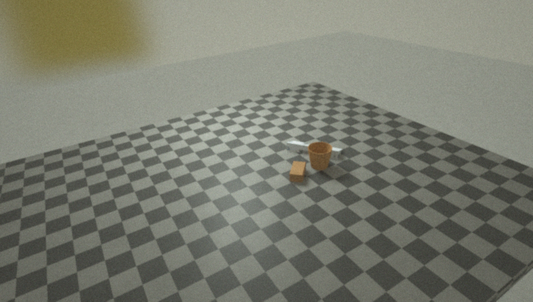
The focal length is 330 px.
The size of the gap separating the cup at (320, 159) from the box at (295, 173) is 0.5 inches.
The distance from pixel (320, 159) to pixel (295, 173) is 3.1 inches.
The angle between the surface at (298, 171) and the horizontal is 1 degree.
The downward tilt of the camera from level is 30 degrees.
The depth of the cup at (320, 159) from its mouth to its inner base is 2.1 inches.
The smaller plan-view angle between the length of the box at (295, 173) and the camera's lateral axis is 76 degrees.
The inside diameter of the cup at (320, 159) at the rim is 2.4 inches.
